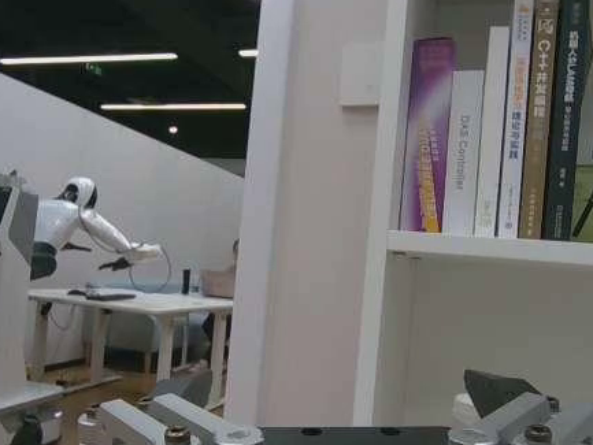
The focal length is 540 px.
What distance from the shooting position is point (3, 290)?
2408 millimetres

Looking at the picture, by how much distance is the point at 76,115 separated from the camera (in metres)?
4.55

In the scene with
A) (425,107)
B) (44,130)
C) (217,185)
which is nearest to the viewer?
(425,107)

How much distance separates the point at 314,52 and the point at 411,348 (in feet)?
1.47

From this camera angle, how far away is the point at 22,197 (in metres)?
2.48

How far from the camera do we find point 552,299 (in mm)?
659

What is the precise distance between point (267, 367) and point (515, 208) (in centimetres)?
43.3

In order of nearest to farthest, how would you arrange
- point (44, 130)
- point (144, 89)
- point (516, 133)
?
point (516, 133) < point (44, 130) < point (144, 89)

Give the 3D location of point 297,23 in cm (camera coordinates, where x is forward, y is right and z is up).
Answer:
(81.9, 0.2, 29.4)

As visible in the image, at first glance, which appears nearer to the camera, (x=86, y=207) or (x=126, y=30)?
(x=86, y=207)

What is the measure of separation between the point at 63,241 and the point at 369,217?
250.9 cm

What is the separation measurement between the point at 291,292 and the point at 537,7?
1.533 feet

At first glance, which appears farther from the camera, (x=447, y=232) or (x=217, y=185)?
(x=217, y=185)

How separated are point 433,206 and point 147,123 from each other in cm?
693.3

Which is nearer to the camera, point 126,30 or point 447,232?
point 447,232

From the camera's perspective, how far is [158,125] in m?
7.03

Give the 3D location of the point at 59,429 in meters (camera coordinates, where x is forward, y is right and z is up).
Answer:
(2.726, -1.218, -1.064)

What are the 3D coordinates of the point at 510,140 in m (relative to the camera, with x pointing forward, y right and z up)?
(0.518, 0.206, 0.079)

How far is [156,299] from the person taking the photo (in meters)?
3.60

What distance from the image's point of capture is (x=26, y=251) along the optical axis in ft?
8.25

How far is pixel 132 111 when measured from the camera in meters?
7.13

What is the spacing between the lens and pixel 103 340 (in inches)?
154.06

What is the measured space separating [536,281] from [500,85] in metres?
0.27
